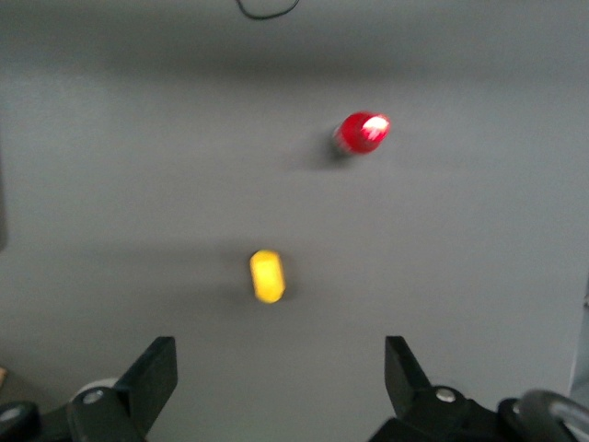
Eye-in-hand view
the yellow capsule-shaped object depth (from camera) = 21 inches
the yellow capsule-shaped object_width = 2 inches
